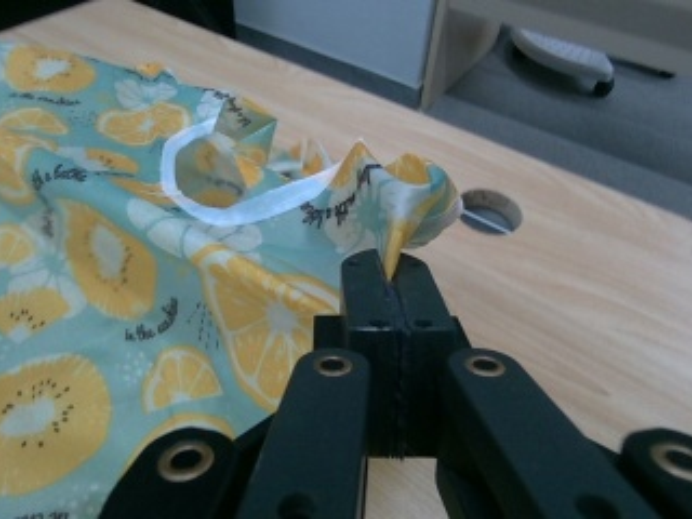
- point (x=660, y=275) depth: 32 cm.
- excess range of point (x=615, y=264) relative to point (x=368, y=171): 16 cm.
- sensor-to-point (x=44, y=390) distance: 20 cm.
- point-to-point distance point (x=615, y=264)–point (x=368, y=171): 24 cm.
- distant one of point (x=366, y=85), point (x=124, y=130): Point (x=366, y=85).
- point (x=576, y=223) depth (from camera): 35 cm.
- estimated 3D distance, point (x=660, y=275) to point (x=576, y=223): 6 cm.
